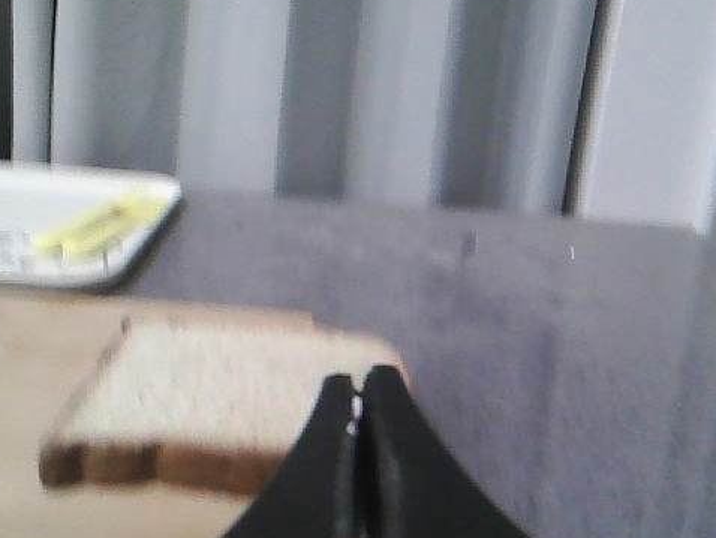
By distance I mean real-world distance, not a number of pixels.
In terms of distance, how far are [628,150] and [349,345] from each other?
1.652 feet

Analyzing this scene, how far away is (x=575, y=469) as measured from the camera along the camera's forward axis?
1.104ft

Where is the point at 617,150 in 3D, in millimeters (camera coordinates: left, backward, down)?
(-263, -745, -120)

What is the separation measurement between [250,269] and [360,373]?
22.9 centimetres

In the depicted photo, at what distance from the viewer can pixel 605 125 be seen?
0.74 meters

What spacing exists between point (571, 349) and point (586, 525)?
167 millimetres

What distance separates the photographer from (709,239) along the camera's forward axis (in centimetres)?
73.0

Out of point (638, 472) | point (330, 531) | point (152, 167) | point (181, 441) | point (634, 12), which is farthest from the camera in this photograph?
point (152, 167)

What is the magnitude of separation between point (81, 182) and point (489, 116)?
0.41m

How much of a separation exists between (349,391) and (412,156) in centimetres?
67.6

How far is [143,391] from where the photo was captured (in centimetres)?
29.9

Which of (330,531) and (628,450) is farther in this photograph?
(628,450)

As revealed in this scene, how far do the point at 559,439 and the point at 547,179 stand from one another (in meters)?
0.46

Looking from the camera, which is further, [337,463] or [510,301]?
[510,301]

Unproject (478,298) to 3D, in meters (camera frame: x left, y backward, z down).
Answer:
(-0.085, -0.524, 0.021)

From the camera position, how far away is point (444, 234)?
2.193 feet

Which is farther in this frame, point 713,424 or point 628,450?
point 713,424

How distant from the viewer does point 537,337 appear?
0.47 m

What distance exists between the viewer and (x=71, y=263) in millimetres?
509

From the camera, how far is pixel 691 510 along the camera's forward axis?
0.32m

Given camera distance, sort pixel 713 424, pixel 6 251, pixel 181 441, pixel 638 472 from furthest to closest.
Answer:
1. pixel 6 251
2. pixel 713 424
3. pixel 638 472
4. pixel 181 441

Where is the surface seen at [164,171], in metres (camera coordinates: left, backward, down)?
(0.209, -0.791, -0.105)

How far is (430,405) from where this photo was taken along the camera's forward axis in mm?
379
